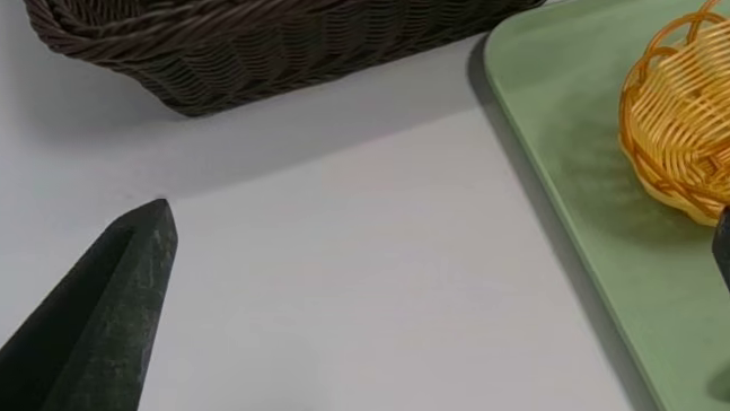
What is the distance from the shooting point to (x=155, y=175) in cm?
39.5

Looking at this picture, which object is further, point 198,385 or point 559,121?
point 559,121

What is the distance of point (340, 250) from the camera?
0.362 metres

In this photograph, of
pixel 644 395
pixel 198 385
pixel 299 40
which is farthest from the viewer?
pixel 299 40

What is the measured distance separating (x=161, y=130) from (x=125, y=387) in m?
0.331

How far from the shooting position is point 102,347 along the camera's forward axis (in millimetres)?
89

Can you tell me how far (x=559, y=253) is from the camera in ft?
1.147

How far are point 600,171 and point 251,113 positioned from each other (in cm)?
19.1

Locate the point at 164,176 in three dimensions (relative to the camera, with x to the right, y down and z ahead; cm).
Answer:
(-10.7, -1.5, 39.5)

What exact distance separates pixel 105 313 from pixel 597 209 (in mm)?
304

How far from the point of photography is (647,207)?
355 mm

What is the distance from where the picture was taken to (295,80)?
1.336 ft

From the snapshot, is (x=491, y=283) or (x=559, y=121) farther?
(x=559, y=121)

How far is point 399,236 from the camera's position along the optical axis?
36.2cm

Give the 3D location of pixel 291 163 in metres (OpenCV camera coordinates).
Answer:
(-0.038, -0.022, 0.392)

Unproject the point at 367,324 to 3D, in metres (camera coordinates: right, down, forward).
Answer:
(0.001, 0.056, 0.339)

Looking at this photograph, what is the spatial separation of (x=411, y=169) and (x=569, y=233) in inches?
3.45

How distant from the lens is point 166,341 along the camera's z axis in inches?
13.58

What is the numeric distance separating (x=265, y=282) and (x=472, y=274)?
0.100 meters

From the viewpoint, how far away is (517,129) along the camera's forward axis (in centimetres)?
37.8

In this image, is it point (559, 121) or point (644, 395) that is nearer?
point (644, 395)

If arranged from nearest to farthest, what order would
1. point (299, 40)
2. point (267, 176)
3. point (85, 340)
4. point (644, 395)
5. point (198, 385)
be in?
1. point (85, 340)
2. point (644, 395)
3. point (198, 385)
4. point (299, 40)
5. point (267, 176)

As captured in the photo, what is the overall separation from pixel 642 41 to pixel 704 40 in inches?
2.36
